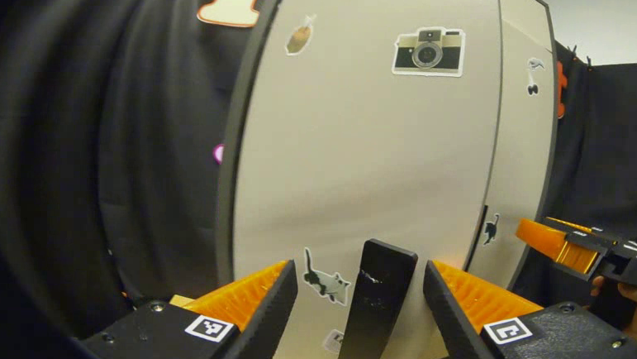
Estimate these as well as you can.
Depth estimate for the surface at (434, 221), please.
Roughly 136 millimetres
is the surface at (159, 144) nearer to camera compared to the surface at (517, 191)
No
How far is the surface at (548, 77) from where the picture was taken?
Roughly 309 millimetres
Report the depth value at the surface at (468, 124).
Roughly 120 millimetres
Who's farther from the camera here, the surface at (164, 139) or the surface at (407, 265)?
The surface at (164, 139)
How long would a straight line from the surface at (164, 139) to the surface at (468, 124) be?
Roughly 659 millimetres
